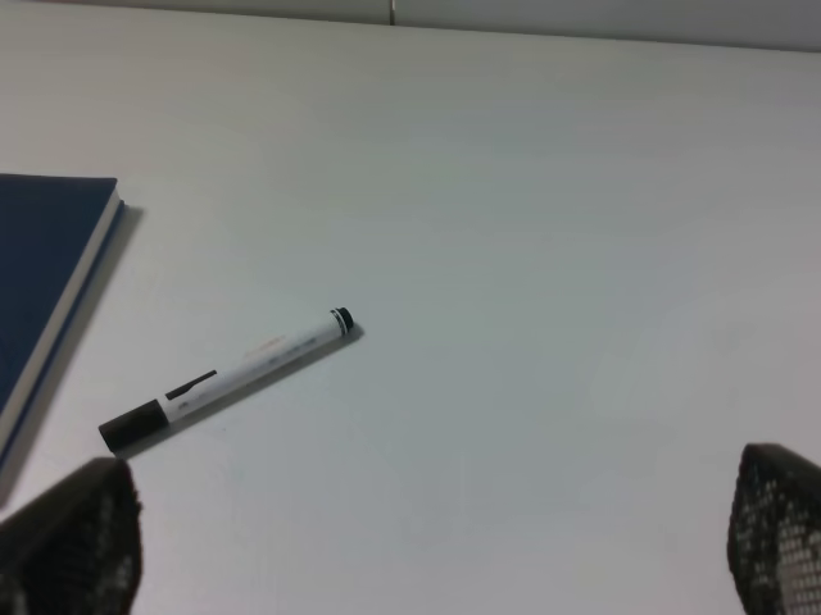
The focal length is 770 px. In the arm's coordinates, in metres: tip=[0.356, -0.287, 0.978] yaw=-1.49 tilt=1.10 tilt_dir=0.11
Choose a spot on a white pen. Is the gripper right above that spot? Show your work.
White pen: at (232, 377)
Going straight down, the gripper lands: below the image
Gap right in the image: about -0.111 m
Gap up in the image: about 0.189 m
Image right, in the arm's axes = (cos(yaw), sin(yaw)) = (cos(-1.49), sin(-1.49)) = (0.081, -0.997)
Image up, in the arm's axes = (-sin(yaw), cos(yaw)) = (0.997, 0.081)
Move = gap right * image right + gap up * image up = -0.111 * (0.081, -0.997) + 0.189 * (0.997, 0.081) = (0.179, 0.126) m
Target = tip + move = (0.356, -0.287) + (0.179, 0.126) = (0.535, -0.161) m
Distance to move = sqrt(0.179^2 + 0.126^2) = 0.219 m
Lined up (within 0.02 m)? 0.219 >= 0.02, so no
